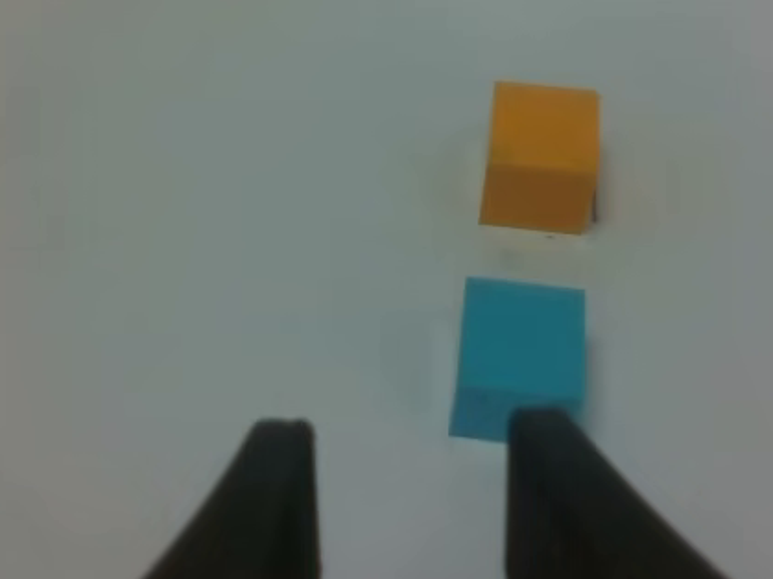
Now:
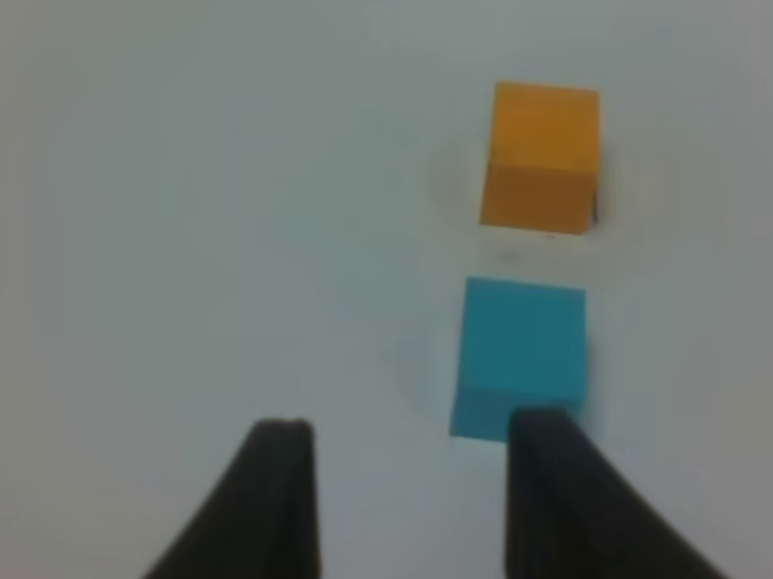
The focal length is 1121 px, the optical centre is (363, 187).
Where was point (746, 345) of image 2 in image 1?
[746, 346]
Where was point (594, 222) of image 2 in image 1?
[594, 221]
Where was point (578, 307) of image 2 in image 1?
[578, 307]
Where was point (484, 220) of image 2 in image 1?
[483, 220]
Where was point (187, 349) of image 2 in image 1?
[185, 349]
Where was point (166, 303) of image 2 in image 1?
[164, 303]
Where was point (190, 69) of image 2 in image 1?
[189, 68]
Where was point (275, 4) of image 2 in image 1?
[274, 4]
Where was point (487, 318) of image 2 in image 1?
[487, 318]
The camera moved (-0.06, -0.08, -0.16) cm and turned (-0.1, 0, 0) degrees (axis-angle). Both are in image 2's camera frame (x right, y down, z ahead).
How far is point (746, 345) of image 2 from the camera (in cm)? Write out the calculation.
In image 1: (746, 346)
Lens distortion: small
With the camera's turn undone = (746, 346) rotated by (0.1, 0, 0) degrees = (746, 344)
Parallax in y = 344 − 345 = -1 px, too small to triangulate
Estimated depth ≈ 40.8 cm
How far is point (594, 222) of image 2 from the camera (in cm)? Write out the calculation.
In image 1: (594, 221)
Lens distortion: small
With the camera's turn undone = (594, 221) rotated by (0.1, 0, 0) degrees = (594, 219)
Parallax in y = 219 − 222 = -3 px, too small to triangulate
Estimated depth ≈ 44.0 cm
